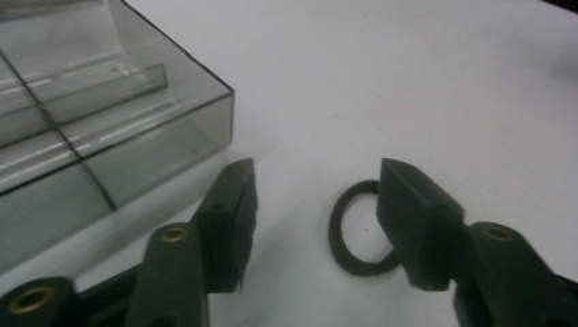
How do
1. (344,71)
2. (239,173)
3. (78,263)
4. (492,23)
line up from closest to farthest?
1. (239,173)
2. (78,263)
3. (344,71)
4. (492,23)

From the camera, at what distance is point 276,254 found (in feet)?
0.433

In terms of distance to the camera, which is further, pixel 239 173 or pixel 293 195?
pixel 293 195

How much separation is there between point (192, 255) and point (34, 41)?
181 millimetres

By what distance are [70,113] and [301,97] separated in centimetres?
13.7

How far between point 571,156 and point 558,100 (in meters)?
0.076

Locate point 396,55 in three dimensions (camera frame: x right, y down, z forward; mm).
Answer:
(97, -96, 262)

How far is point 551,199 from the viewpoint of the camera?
18.0cm

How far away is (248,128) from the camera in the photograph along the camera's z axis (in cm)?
17.7

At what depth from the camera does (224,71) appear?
0.208 meters

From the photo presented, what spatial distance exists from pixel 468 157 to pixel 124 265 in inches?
8.02

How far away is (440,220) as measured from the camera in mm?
66

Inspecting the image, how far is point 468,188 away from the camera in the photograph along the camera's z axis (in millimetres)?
175

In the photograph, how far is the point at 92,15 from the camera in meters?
0.176

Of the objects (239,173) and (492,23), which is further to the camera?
(492,23)

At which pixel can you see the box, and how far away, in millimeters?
(102, 116), 159 millimeters

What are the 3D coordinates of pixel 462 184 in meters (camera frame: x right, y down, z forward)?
(0.105, 0.013, 0.176)

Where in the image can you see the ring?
(334, 230)

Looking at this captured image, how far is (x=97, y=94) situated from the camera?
173mm
